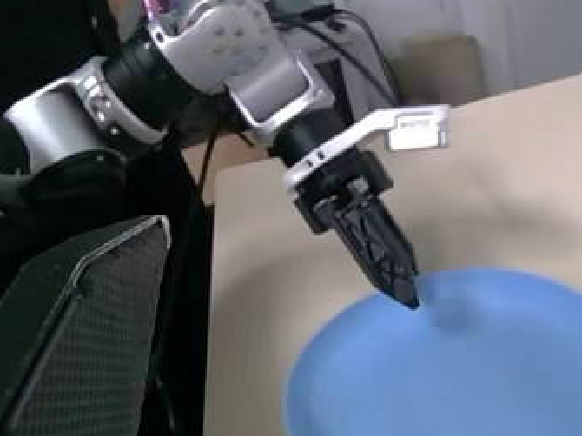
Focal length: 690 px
1. what is distance of point 282,315 to the camera
Measure in m.
0.518 m.
2. Report the depth value at point 63,92. Measure in m.
0.451 m.
3. distance from camera to point 294,101 in m?
0.443 m.
4. how far is it point 91,403 to point 360,303
Measure in m.
0.379 m.
5. From the camera, how far is point 282,54 in m?
0.439 m.
6. Give me the depth of point 360,303. Measure in m.
0.445 m.
7. Camera distance of point 91,403 in m?
0.073 m.
